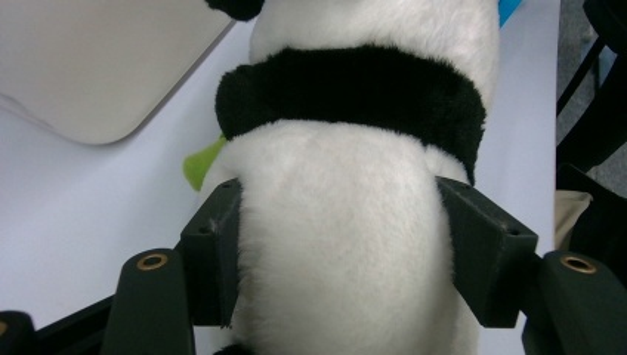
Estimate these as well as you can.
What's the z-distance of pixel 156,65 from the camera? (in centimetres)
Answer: 23.0 cm
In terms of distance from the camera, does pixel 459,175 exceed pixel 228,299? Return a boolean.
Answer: true
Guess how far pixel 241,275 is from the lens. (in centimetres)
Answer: 8.7 cm
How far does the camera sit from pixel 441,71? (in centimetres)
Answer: 9.6 cm
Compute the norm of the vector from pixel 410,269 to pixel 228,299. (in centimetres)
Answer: 4.6 cm
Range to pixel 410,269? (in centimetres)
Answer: 8.2 cm
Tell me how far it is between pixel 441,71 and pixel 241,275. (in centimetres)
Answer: 8.3 cm
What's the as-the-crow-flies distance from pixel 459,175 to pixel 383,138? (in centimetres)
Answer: 3.2 cm
